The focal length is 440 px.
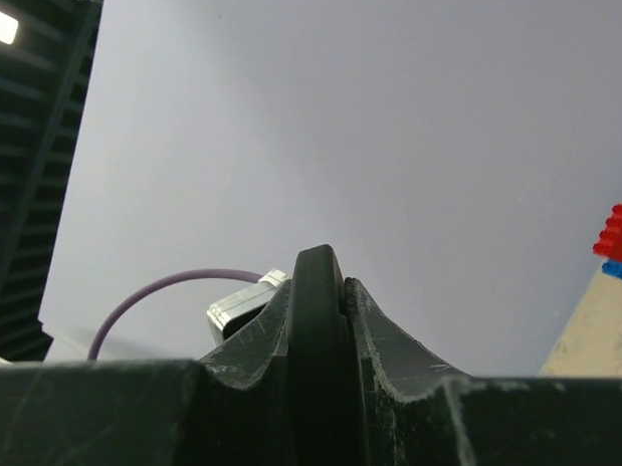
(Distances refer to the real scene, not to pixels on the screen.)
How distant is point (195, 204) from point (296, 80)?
0.958 ft

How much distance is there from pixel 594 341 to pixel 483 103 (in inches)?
14.39

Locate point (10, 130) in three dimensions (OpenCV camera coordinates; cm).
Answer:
(-153.4, -52.6, 227.4)

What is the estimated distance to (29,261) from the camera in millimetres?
2752

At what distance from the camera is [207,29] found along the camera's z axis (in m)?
0.74

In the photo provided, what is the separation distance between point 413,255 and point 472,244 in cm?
9.5

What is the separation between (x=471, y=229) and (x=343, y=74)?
12.55 inches

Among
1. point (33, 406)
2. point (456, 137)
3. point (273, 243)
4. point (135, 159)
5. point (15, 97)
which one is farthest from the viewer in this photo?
point (15, 97)

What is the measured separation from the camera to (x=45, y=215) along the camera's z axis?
2.68m

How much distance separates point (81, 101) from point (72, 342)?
199.1 cm

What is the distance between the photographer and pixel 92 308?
0.95m

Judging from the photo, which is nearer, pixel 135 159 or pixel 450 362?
pixel 450 362

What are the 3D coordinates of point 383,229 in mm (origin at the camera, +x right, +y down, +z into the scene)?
(120, -6, 716)

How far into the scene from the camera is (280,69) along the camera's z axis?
2.353ft

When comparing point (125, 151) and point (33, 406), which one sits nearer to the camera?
point (33, 406)

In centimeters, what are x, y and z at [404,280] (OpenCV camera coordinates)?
(15.5, 7.9, 71.8)

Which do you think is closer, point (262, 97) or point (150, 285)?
point (262, 97)

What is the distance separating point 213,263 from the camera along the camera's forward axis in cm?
83.0

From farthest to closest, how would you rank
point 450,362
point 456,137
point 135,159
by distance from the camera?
point 135,159 > point 450,362 > point 456,137

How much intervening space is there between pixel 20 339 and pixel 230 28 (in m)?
3.09

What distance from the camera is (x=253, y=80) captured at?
73.5cm

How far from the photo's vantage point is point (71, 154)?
2.65 m

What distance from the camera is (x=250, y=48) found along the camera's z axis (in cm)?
72.5
